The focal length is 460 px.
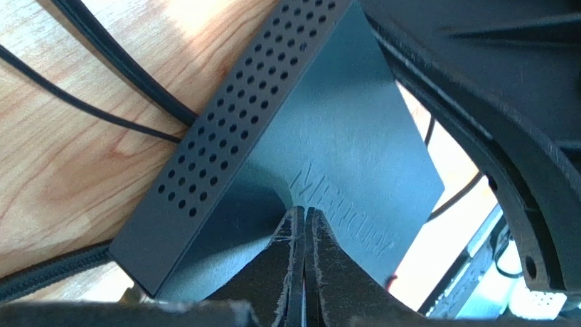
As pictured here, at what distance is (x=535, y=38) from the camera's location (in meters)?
0.138

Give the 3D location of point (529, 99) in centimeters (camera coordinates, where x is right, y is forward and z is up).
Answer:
(7.1, 13.5, 1.9)

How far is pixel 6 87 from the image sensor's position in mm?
102

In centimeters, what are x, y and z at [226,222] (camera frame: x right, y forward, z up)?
(-1.7, 12.8, -1.6)

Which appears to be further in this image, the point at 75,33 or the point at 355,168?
the point at 355,168

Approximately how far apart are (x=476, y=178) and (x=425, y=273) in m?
0.098

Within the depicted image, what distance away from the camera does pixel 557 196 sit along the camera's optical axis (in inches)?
4.87

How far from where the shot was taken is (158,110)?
13.4 cm

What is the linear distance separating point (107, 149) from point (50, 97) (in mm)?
22

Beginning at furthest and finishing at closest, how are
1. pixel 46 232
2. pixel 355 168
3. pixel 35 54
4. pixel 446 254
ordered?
1. pixel 446 254
2. pixel 355 168
3. pixel 46 232
4. pixel 35 54

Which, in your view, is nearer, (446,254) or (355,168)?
(355,168)

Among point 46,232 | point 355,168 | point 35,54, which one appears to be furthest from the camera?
point 355,168

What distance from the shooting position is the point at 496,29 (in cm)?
13.8

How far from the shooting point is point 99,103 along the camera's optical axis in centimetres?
11.9

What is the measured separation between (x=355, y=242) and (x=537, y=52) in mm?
97

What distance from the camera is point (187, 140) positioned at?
13.6cm

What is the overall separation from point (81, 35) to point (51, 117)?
0.021m

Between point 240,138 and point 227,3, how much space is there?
0.041 metres

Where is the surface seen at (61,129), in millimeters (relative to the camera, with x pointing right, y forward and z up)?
(-56, 115, 8)

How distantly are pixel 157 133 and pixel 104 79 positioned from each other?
0.92 inches

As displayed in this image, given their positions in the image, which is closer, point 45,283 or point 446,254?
point 45,283

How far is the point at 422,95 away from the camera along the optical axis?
0.521 ft

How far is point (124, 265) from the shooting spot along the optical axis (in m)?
0.128
